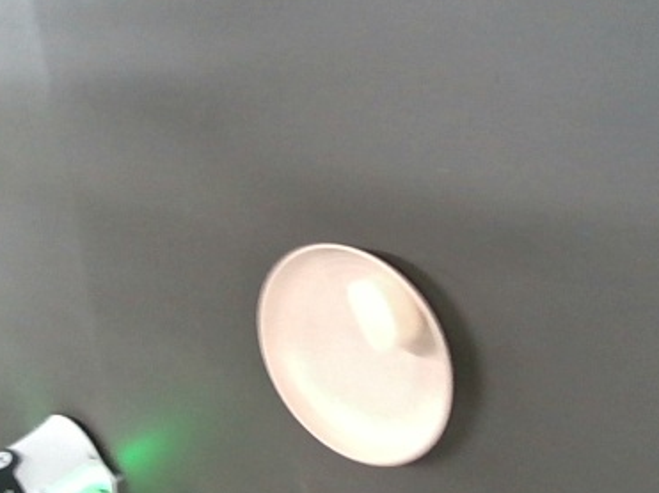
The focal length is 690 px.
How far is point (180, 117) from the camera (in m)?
0.630
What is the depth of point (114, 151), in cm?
70.7
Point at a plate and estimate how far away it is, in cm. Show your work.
Pixel: (350, 337)
Endpoints: (271, 269), (440, 437)
Apparent span = √((440 - 271)² + (437 - 269)²) = 238 px
Physical span ≈ 20.2 cm
Depth = focal length × physical span / apparent span = 690 × 20.2 / 238 = 58.6 cm
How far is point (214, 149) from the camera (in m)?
0.618
